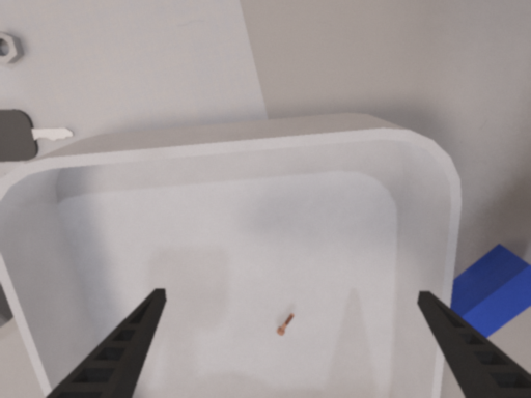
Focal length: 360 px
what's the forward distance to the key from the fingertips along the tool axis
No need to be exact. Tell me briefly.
7 cm along the approach axis.
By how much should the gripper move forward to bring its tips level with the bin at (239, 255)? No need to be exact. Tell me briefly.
Approximately 7 cm.
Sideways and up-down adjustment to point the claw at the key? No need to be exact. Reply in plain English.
14 cm left and 5 cm up to line up with the key.
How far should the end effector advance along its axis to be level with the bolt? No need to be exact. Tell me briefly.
The bolt: 7 cm.
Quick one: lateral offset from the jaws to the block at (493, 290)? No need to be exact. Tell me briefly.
12 cm right or so.
